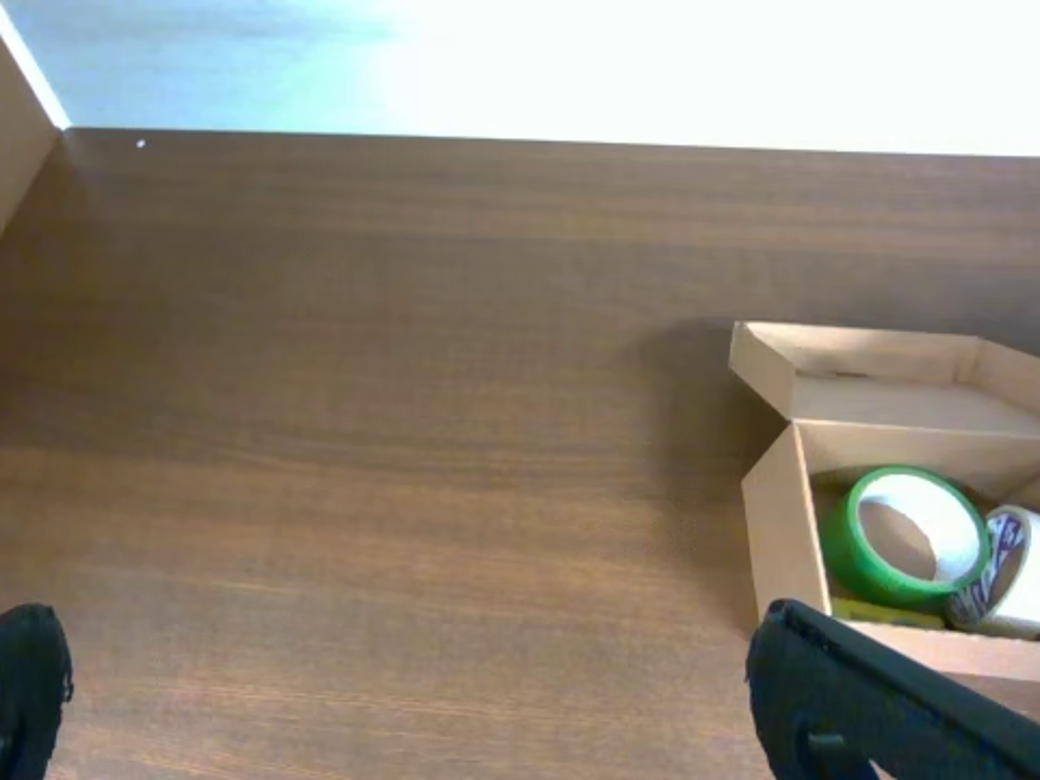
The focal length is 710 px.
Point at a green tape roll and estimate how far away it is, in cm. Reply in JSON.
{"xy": [904, 488], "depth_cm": 51.1}
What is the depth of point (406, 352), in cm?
64.1
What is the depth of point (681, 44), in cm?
67.2
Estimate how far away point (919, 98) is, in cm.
68.8
